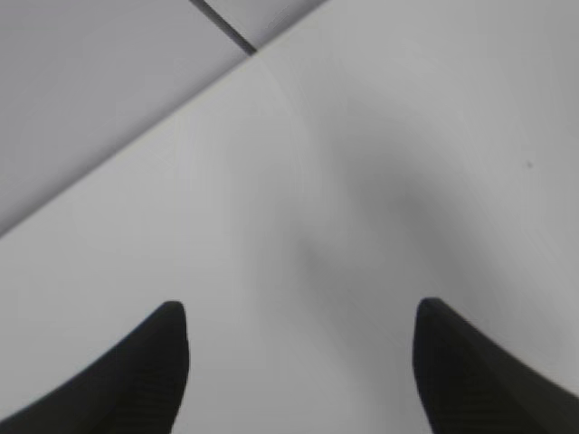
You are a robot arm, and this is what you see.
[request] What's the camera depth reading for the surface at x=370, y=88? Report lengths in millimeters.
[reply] 280mm.
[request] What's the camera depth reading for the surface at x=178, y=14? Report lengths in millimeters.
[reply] 317mm.
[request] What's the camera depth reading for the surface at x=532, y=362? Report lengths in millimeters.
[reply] 199mm.
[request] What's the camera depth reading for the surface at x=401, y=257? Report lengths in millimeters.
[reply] 241mm.
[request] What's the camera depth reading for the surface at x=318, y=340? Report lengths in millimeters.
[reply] 255mm.
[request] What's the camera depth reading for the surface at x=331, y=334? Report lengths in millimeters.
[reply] 251mm.
